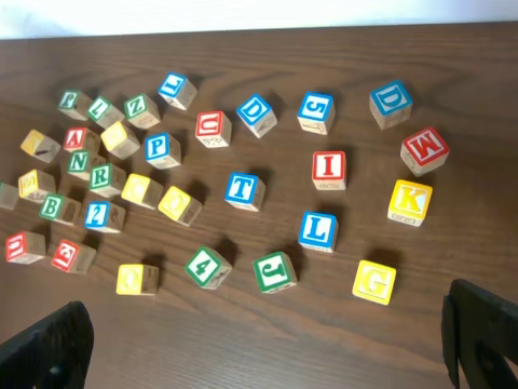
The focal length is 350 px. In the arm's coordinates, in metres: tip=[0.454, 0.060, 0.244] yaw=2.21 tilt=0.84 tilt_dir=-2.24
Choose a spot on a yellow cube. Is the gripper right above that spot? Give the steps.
Yellow cube: pixel (373, 284)
Spot straight below the gripper: (334, 328)
Gap right in the picture ~ 0.036 m
Gap up in the picture ~ 0.034 m
Picture right, in the arm's axes = (cos(yaw), sin(yaw)) = (cos(2.21), sin(2.21)) = (-0.597, 0.803)
Picture up, in the arm's axes = (-sin(yaw), cos(yaw)) = (-0.803, -0.597)
Move = gap right * picture right + gap up * picture up = 0.036 * (-0.597, 0.803) + 0.034 * (-0.803, -0.597) = (-0.049, 0.009) m
New position = tip + move = (0.454, 0.060) + (-0.049, 0.009) = (0.405, 0.069) m
Distance to move = sqrt((-0.049)**2 + 0.009**2) = 0.050 m
Lined up (within 0.02 m)? 0.050 >= 0.02, so no
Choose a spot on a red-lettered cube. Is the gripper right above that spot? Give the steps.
Red-lettered cube: pixel (26, 244)
Spot straight below the gripper: (334, 328)
Gap right in the picture ~ -0.358 m
Gap up in the picture ~ 0.093 m
Picture right, in the arm's axes = (cos(yaw), sin(yaw)) = (cos(2.21), sin(2.21)) = (-0.597, 0.803)
Picture up, in the arm's axes = (-sin(yaw), cos(yaw)) = (-0.803, -0.597)
Move = gap right * picture right + gap up * picture up = -0.358 * (-0.597, 0.803) + 0.093 * (-0.803, -0.597) = (0.139, -0.343) m
New position = tip + move = (0.454, 0.060) + (0.139, -0.343) = (0.593, -0.283) m
Distance to move = sqrt(0.139**2 + (-0.343)**2) = 0.370 m
Lined up (within 0.02 m)? 0.370 >= 0.02, so no
